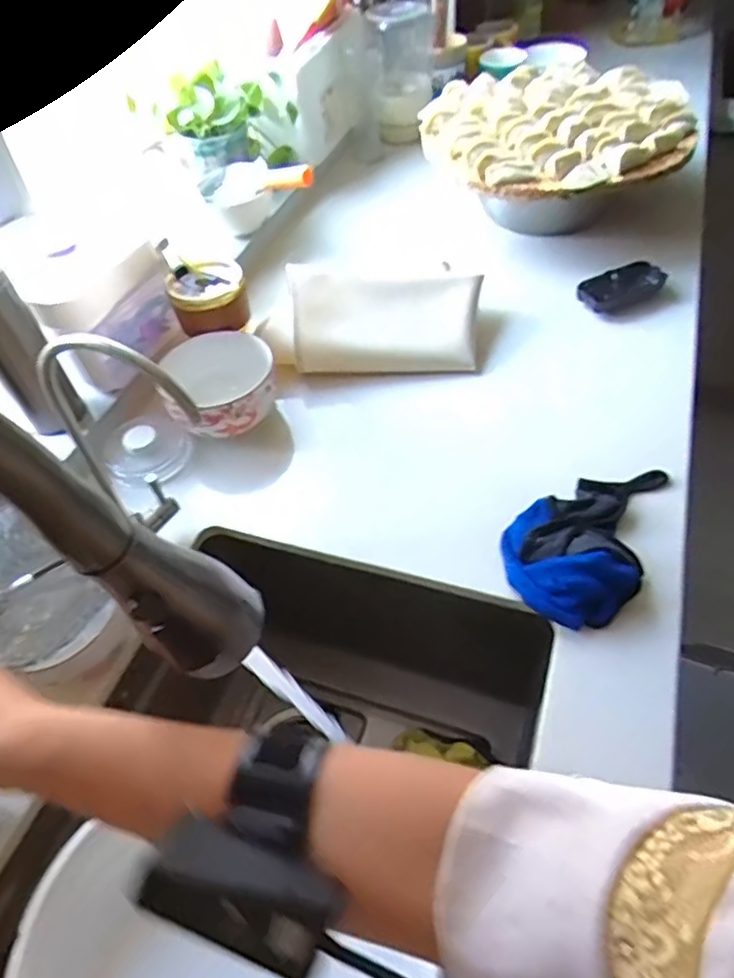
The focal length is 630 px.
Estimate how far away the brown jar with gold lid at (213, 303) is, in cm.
71.8
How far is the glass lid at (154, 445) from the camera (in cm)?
67.3
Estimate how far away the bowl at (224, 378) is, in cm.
67.8
